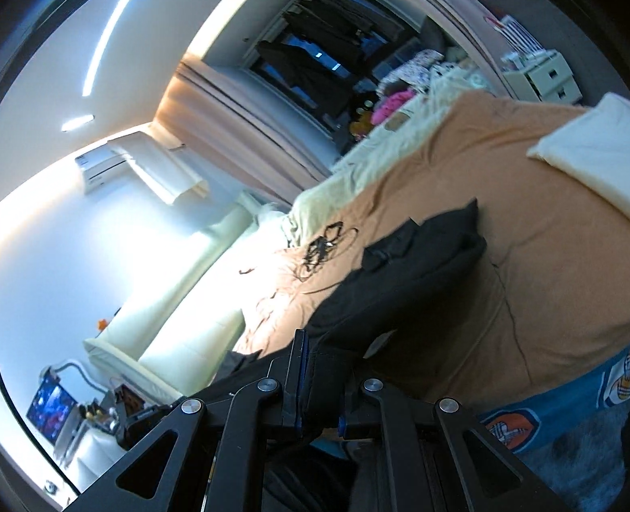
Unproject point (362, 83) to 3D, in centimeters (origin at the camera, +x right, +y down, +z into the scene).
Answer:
(48.9, -181.6, 210.4)

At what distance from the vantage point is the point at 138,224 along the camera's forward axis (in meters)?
1.407

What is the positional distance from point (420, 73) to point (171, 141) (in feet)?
7.295

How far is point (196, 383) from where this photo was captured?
3.369ft

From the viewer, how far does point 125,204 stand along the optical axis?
1.377 metres

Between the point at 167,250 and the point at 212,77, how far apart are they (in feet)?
4.758

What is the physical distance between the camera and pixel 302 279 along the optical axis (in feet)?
3.743

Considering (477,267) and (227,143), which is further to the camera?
(227,143)

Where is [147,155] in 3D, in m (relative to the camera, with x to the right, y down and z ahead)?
(-1.290, -0.801, 1.480)

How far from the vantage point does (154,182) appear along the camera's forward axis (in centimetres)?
141.9

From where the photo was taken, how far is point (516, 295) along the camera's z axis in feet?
0.791

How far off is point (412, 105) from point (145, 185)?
6.816ft

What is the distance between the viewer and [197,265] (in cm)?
148.8

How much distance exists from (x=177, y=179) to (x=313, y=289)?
141.3cm

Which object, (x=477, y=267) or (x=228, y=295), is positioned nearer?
(x=477, y=267)

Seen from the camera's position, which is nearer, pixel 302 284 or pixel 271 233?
pixel 302 284

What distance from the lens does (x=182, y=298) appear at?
132.3 centimetres

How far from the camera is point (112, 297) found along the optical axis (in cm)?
106.1

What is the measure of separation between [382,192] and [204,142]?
5.613 feet

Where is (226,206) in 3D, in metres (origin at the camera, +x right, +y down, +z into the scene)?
(-0.777, -0.442, 2.045)

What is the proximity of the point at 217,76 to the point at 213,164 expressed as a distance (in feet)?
2.718

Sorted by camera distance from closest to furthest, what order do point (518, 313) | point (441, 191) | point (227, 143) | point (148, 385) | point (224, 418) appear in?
point (224, 418) → point (518, 313) → point (441, 191) → point (148, 385) → point (227, 143)

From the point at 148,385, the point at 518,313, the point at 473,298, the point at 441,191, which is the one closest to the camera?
the point at 518,313
